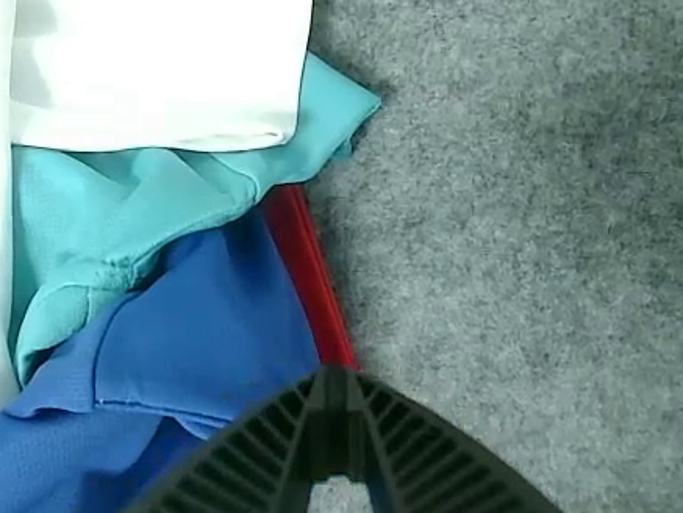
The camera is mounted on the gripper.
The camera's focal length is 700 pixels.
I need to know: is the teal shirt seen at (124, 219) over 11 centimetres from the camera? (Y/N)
Y.
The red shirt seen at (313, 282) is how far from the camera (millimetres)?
253 millimetres.
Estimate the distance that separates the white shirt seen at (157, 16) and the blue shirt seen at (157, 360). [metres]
0.118 metres.
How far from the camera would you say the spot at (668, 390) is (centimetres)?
23.5 centimetres.
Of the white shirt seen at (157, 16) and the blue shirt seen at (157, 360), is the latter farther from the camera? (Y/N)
N.
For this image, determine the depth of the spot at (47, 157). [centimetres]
22.5 centimetres.
